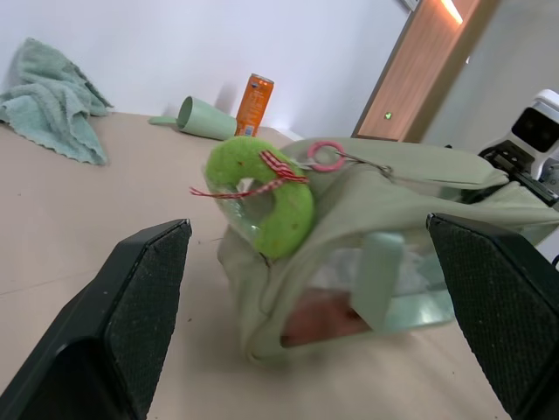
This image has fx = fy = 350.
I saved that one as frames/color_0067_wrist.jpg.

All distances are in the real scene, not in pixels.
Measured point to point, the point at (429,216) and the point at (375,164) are 11 cm apart.
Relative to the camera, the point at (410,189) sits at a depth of 21 cm.
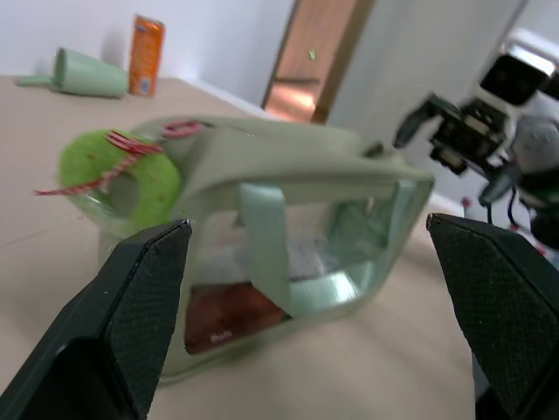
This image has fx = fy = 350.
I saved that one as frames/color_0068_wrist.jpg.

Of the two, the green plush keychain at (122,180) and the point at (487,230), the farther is the green plush keychain at (122,180).
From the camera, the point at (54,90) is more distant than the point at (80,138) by 36 cm.
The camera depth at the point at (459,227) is 9 cm.
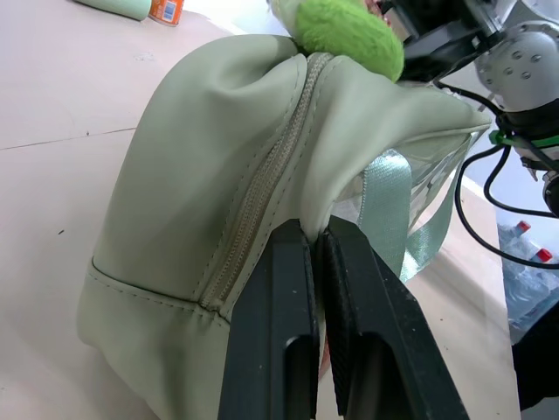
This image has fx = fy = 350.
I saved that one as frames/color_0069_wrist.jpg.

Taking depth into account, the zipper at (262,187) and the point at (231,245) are 2 cm apart.
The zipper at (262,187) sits 11 cm from the camera.
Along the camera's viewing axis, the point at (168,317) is 11 cm out.
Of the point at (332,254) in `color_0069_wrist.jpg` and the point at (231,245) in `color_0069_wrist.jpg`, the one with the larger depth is the point at (231,245) in `color_0069_wrist.jpg`.
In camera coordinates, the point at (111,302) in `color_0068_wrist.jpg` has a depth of 6 cm.
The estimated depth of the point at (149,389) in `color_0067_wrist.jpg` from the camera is 7 cm.
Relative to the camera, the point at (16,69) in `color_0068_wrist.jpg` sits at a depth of 55 cm.
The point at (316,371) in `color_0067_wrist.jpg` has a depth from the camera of 28 cm.
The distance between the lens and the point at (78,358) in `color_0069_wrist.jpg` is 14 cm.
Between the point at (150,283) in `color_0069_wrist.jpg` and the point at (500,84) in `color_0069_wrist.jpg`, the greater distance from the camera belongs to the point at (500,84) in `color_0069_wrist.jpg`.
